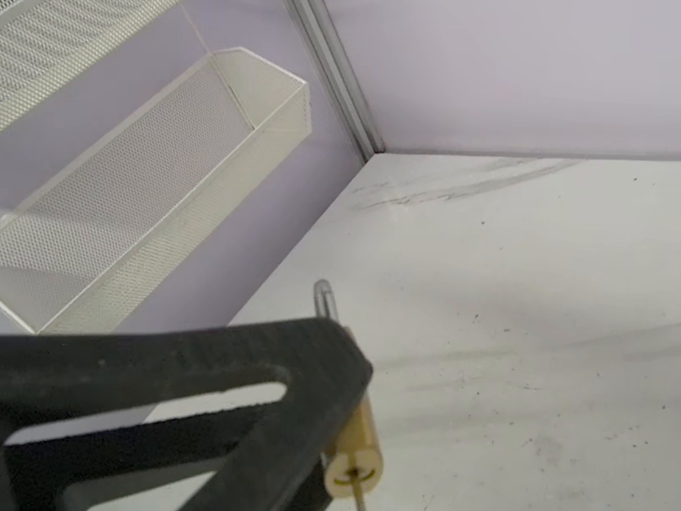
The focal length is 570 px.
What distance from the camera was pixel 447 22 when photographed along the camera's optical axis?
0.636 metres

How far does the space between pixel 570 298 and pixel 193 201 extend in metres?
0.334

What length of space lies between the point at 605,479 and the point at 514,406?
0.084 m

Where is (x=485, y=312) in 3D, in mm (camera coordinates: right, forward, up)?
(133, 503, -48)

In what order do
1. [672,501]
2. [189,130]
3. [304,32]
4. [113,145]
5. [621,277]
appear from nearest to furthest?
1. [672,501]
2. [621,277]
3. [113,145]
4. [189,130]
5. [304,32]

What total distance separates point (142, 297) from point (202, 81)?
9.77 inches

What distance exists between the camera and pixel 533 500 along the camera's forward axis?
0.365 m

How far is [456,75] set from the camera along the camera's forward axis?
0.674 m

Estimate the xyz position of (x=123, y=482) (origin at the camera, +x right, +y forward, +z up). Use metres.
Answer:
(-0.042, 0.114, -0.042)

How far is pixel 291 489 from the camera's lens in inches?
3.68

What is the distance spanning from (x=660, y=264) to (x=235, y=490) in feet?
1.510

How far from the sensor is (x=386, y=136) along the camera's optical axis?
0.831 m

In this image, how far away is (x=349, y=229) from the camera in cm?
70.3

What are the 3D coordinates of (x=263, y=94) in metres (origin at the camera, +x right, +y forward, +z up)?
(-0.079, 0.615, 0.160)

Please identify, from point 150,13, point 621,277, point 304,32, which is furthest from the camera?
point 304,32

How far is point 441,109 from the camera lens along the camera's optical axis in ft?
2.370

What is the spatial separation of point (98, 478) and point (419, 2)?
0.633m

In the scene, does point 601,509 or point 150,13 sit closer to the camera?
point 601,509

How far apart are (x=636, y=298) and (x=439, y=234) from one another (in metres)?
0.224

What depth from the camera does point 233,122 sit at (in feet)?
2.142

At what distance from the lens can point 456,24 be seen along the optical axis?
2.066 ft

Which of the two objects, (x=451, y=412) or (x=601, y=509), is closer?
(x=601, y=509)

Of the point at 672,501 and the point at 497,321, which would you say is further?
the point at 497,321
